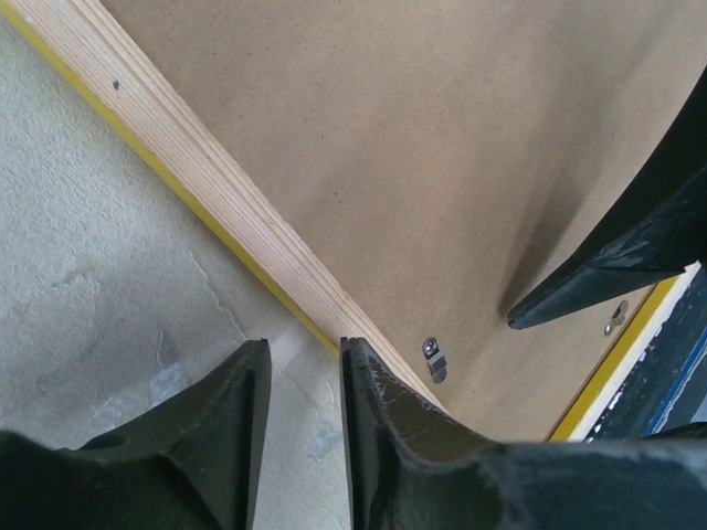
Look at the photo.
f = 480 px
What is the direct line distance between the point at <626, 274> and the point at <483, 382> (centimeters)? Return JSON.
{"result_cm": 7.6}
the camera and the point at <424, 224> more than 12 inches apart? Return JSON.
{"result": false}
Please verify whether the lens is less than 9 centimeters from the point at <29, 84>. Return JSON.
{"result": false}
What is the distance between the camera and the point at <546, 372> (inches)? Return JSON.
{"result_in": 9.7}
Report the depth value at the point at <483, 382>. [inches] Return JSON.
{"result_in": 8.7}
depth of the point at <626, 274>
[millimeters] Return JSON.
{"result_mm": 187}
